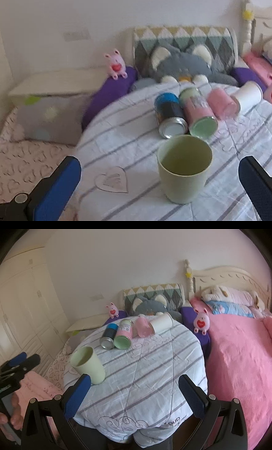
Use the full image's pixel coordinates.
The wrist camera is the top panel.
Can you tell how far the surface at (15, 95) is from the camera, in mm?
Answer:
roughly 1400 mm
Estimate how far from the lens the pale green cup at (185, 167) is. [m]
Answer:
roughly 0.292 m
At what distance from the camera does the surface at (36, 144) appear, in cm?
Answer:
roughly 111.1 cm
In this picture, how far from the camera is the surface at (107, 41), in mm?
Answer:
roughly 1421 mm
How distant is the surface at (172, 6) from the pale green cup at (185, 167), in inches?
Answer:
roughly 48.3 in
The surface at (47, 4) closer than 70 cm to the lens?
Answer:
nope
